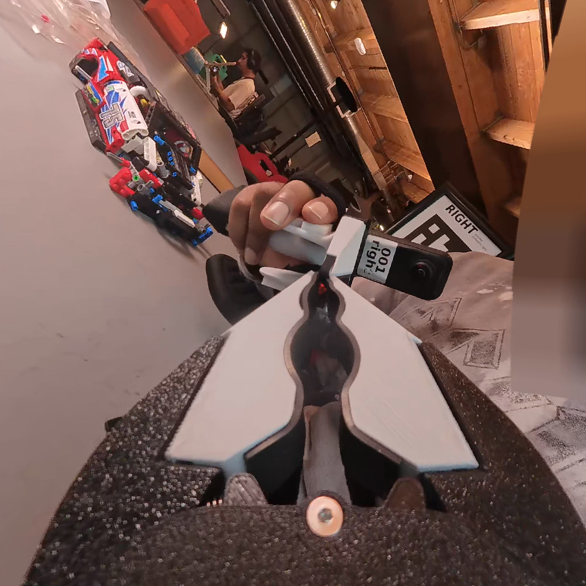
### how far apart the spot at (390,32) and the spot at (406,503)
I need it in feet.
Around 16.9 feet.

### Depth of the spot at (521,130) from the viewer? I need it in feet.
Around 11.5 feet.

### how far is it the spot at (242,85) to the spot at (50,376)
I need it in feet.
Around 14.0 feet.

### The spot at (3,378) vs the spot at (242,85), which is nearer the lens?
The spot at (3,378).

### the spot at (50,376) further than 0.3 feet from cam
Yes.

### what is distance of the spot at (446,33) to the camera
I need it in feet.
Around 11.0 feet.

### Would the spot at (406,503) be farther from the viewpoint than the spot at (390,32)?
No.

